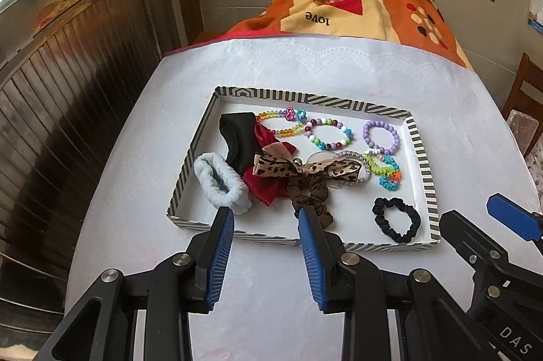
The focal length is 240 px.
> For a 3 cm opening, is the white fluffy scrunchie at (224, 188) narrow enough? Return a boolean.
false
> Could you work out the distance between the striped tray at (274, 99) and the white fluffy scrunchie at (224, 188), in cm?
18.2
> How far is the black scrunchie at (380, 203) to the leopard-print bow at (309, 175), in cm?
10.0
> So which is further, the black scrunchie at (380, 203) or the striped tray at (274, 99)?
striped tray
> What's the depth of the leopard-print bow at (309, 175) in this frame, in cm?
30.1
